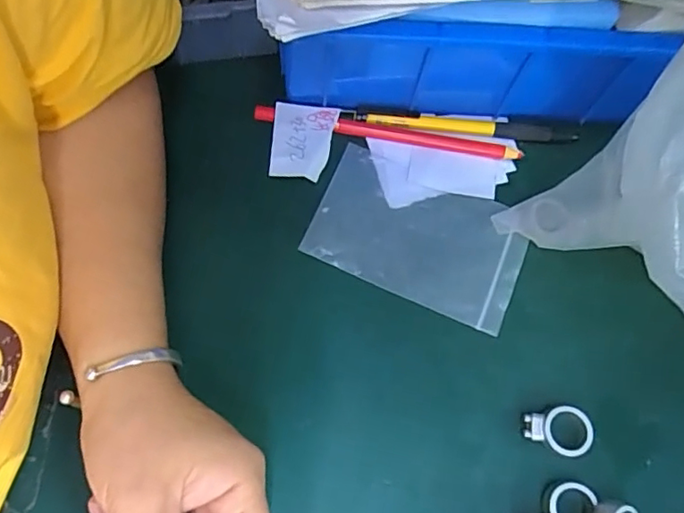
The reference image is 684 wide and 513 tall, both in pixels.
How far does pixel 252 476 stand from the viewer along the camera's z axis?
0.758ft

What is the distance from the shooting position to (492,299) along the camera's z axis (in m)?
0.33

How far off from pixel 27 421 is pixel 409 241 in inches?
8.92

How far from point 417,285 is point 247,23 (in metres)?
0.19

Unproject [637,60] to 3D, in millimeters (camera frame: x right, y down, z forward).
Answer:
(156, -104, 304)

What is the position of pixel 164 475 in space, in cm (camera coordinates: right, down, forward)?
(-7.0, 8.6, 21.5)

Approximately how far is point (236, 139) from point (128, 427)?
0.20m

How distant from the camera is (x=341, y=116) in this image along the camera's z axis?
36.2 centimetres

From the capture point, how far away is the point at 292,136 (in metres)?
0.35

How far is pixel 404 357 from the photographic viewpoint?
1.050 feet

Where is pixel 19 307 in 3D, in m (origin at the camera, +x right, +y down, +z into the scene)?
(-0.136, 0.022, 0.225)

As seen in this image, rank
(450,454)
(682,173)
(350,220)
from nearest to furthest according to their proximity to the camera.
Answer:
(682,173)
(450,454)
(350,220)

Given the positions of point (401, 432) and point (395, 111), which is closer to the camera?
point (401, 432)

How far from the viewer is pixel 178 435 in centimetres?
22.5

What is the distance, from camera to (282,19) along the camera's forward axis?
269 mm

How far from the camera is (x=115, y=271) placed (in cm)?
26.3

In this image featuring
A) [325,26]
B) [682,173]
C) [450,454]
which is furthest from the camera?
[450,454]

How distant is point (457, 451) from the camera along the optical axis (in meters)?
0.30

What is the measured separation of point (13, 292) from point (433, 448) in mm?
221

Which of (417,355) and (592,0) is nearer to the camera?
(592,0)

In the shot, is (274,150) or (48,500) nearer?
(48,500)

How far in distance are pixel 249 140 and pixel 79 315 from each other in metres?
0.16
